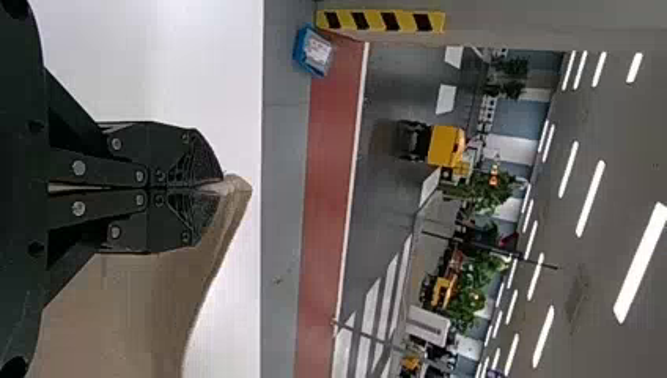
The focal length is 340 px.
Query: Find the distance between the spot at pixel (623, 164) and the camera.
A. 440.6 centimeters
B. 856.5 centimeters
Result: A
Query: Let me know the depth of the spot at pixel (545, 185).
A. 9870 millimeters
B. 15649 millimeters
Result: A
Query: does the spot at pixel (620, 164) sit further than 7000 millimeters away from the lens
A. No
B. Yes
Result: A
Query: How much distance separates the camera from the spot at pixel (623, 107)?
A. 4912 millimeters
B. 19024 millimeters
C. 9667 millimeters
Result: A
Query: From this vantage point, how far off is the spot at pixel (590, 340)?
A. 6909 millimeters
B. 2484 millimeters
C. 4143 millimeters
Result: C
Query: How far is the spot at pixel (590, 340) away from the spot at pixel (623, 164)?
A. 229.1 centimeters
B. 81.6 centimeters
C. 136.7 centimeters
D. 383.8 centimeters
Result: A
